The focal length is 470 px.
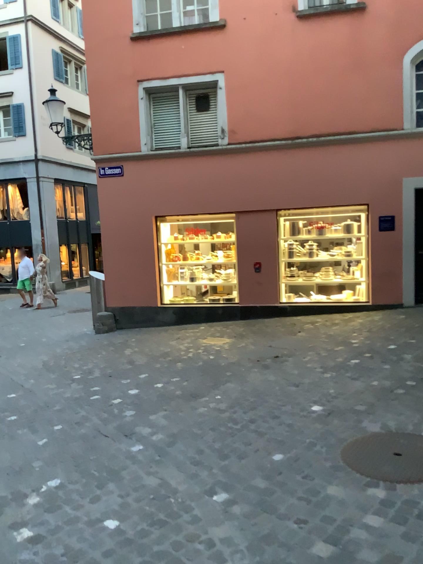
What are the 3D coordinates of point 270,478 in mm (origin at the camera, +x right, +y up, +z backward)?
(373, -1248, -2898)

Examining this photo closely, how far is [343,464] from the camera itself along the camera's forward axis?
9.80ft

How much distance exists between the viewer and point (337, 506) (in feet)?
8.28

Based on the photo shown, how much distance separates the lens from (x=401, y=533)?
2.25 m

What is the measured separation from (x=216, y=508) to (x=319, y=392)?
204cm

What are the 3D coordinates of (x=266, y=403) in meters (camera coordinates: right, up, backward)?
(0.51, -1.15, -4.25)

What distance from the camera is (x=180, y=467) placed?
10.4ft

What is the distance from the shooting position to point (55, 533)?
8.16 ft

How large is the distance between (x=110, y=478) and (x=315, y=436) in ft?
4.86

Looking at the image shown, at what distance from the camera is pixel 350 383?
4.53 m

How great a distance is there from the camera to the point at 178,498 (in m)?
2.76

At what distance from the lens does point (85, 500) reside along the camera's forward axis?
2.82 m

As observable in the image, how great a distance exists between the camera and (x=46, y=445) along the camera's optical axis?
3.79 meters

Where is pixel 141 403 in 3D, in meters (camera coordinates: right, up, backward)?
(-0.69, -1.27, -4.68)
